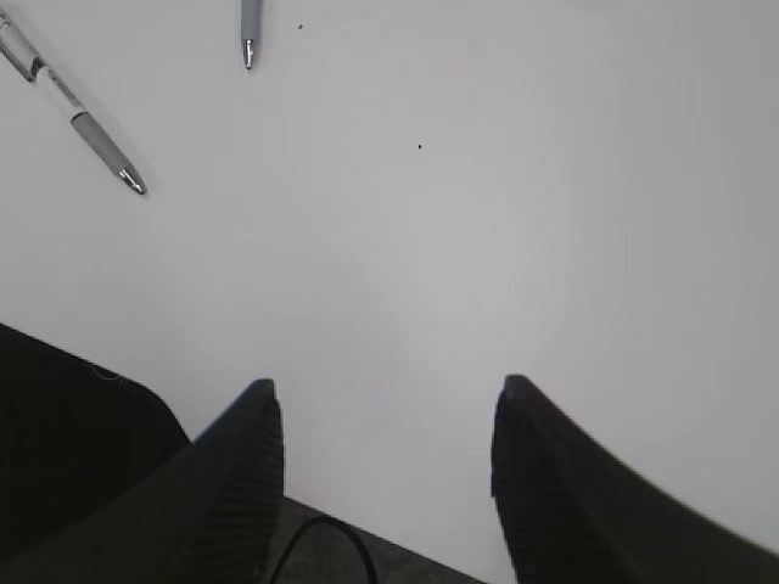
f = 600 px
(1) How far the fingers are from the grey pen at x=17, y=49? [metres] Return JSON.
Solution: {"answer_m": 0.344}
